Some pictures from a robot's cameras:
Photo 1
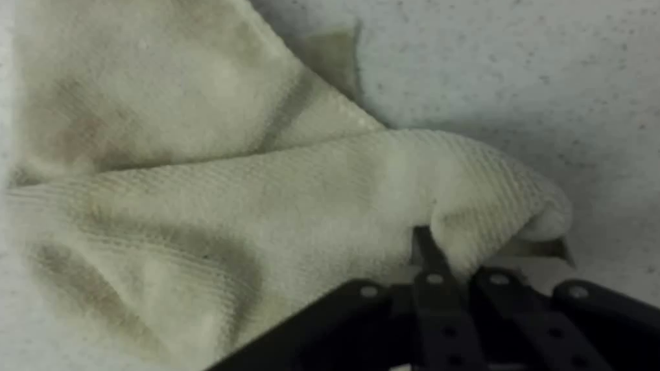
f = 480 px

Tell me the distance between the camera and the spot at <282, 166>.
16.9 centimetres

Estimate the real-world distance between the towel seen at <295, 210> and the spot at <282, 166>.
1.6 centimetres

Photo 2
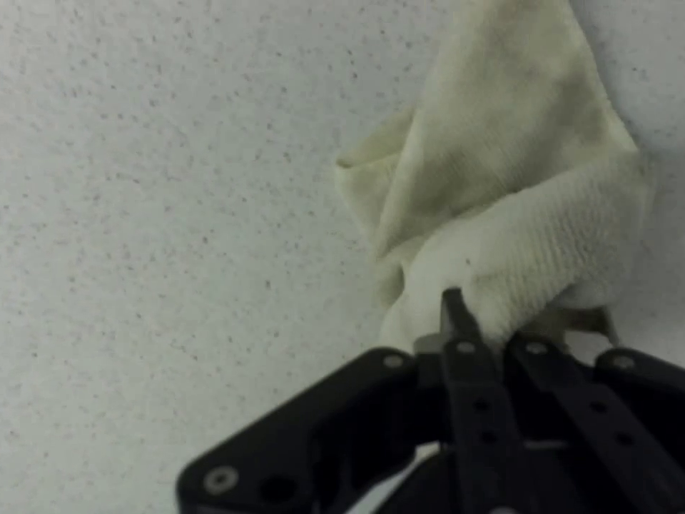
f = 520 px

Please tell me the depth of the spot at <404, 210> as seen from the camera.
20.2 centimetres

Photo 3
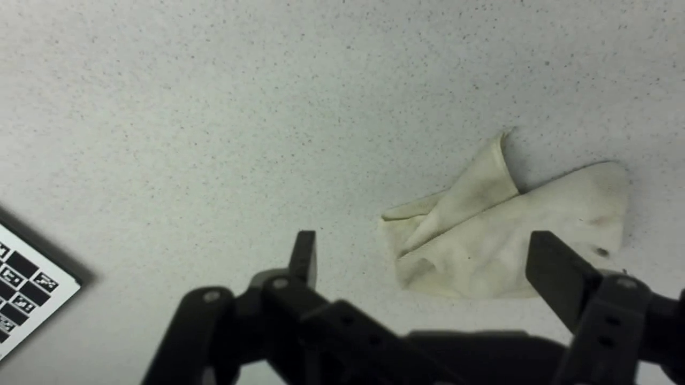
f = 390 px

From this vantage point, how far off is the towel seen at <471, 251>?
37.7 centimetres

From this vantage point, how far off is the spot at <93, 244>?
42.6 centimetres

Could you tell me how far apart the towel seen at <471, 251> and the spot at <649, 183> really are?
15.4 centimetres

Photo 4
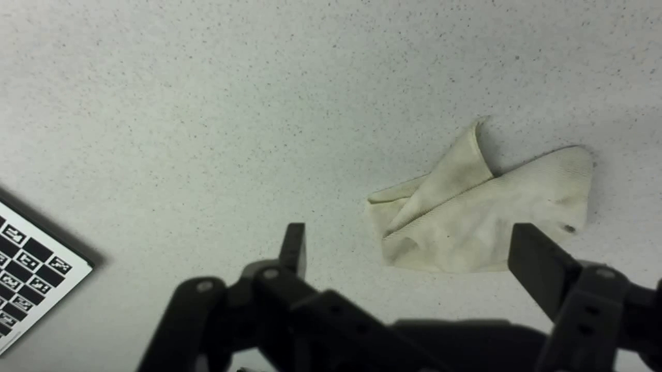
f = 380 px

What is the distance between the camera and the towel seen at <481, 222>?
39.1 centimetres

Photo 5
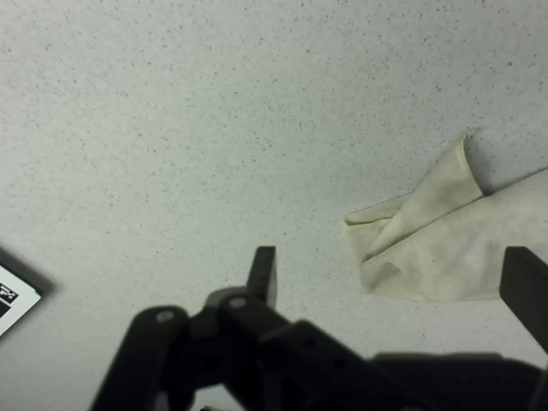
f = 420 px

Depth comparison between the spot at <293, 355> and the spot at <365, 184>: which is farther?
The spot at <365, 184>

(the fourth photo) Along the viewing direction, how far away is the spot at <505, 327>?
9.5 centimetres

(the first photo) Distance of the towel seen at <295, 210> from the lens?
17.1 centimetres

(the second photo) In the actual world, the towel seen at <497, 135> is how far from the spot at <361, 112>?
5.7 centimetres

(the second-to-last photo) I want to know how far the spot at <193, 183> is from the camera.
39.7 centimetres

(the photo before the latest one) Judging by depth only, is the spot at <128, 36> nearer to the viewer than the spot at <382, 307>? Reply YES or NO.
YES

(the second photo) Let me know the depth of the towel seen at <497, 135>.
19.0 centimetres

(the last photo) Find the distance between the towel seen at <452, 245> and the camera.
38.0 centimetres

